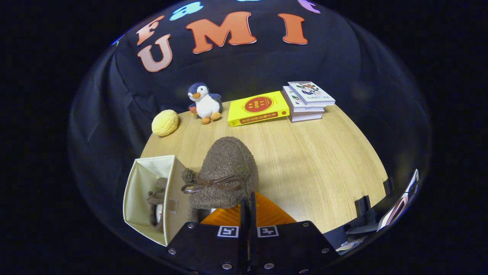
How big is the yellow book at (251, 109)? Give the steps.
Real size ≈ 25.9 cm
Opposite edges: (228, 114), (286, 102)
Size in the image = √((286 - 228)² + (114 - 102)²) = 59 px
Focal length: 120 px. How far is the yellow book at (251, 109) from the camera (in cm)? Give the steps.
Depth = focal length × real size / size in the image = 120 × 25.9 / 59 = 52.7 cm
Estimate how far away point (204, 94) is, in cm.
51.5
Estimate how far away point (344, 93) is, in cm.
62.0
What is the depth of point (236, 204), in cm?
11.2
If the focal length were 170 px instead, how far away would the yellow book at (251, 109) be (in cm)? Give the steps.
Depth = focal length × real size / size in the image = 170 × 25.9 / 59 = 74.6 cm
